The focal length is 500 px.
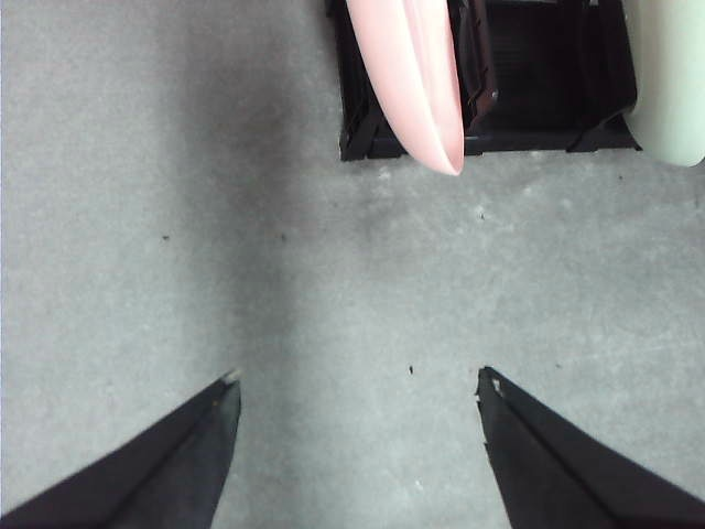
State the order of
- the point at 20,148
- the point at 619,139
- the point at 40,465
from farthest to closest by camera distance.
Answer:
1. the point at 619,139
2. the point at 20,148
3. the point at 40,465

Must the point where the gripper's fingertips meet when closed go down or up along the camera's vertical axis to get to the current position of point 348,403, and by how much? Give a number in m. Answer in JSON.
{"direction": "down", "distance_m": 0.061}

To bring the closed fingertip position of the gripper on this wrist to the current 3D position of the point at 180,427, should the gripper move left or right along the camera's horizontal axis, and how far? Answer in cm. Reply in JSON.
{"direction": "left", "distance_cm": 3.5}

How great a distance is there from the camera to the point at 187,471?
94mm

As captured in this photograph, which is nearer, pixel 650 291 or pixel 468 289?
pixel 468 289

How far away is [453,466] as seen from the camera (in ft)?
1.106

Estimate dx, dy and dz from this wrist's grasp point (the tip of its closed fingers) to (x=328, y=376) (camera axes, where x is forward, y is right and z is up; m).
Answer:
(0.205, -0.022, -0.043)

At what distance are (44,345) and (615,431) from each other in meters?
0.384

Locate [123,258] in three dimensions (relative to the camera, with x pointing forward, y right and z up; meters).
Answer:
(0.310, -0.146, 0.004)

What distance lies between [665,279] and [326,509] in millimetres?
306

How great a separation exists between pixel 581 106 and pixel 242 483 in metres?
0.347

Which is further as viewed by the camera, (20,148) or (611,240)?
(611,240)

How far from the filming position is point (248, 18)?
349 mm

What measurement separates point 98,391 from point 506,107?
0.336m

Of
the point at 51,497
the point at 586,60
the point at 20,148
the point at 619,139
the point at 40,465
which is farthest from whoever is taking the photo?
the point at 619,139

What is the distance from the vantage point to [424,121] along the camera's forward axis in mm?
227

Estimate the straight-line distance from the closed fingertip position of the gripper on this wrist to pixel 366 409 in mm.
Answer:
217

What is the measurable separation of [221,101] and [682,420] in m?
0.407

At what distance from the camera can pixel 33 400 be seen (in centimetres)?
28.9

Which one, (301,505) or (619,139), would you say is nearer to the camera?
(301,505)

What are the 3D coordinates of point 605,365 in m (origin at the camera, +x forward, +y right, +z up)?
(0.371, 0.181, -0.074)

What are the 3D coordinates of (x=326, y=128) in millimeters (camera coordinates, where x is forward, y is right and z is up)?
(350, -24, 96)

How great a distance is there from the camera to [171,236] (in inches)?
12.53

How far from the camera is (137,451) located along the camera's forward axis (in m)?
0.086

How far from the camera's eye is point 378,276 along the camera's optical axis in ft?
1.130

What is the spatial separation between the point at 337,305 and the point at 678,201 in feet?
0.956

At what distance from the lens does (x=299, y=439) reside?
0.318 meters
